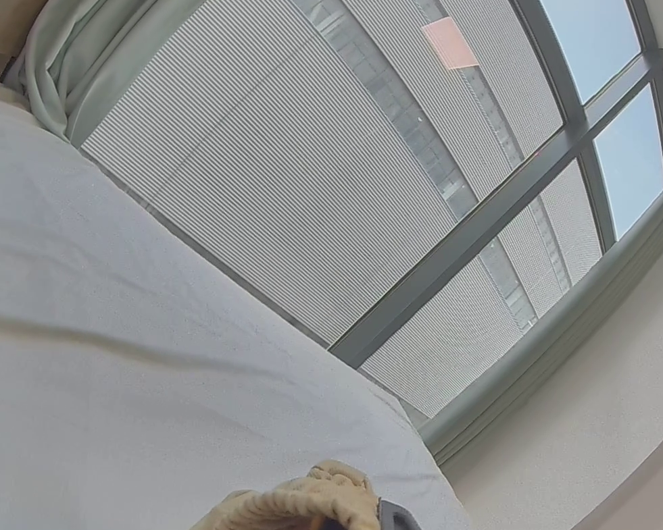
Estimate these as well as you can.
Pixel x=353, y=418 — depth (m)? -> 0.986 metres
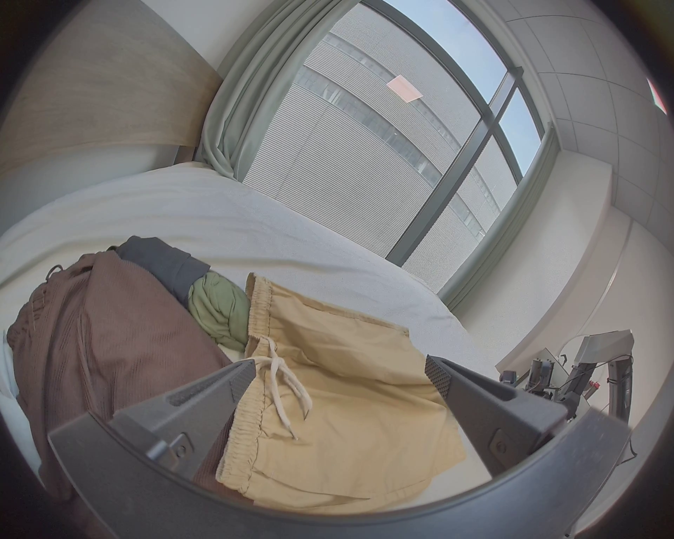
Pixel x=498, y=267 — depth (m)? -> 1.621 metres
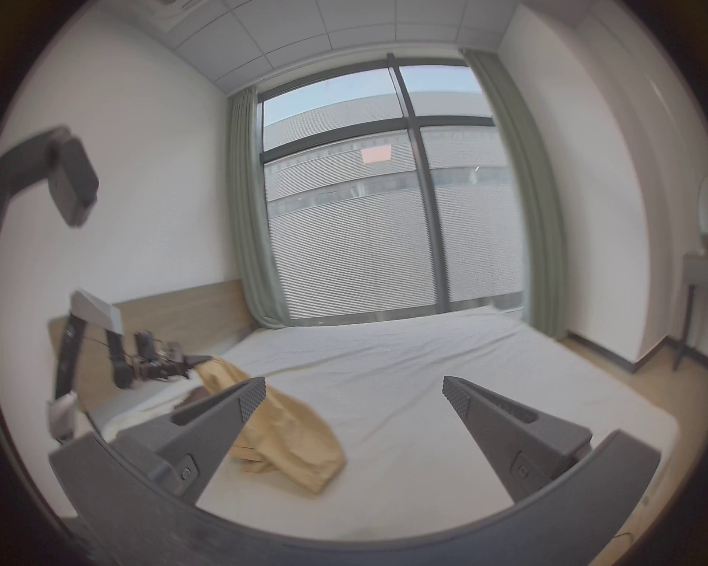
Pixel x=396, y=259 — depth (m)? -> 1.528 metres
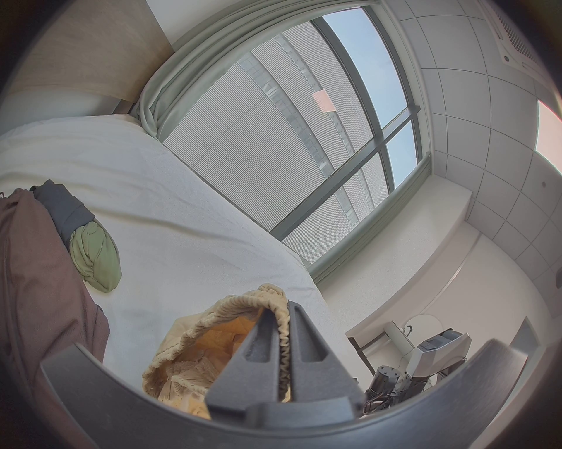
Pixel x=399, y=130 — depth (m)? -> 1.345 metres
